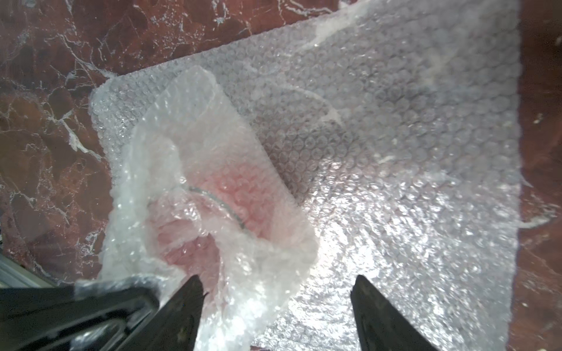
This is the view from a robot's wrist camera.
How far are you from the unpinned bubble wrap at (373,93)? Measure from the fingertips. Estimated at 14.9 cm.
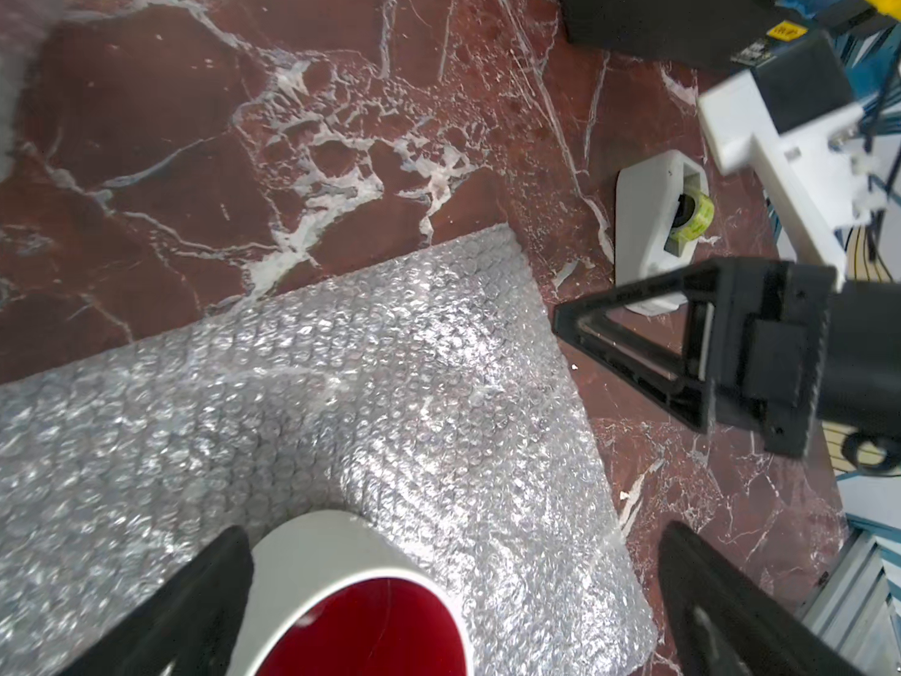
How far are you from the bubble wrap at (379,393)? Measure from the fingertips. Estimated at 14.3 cm.
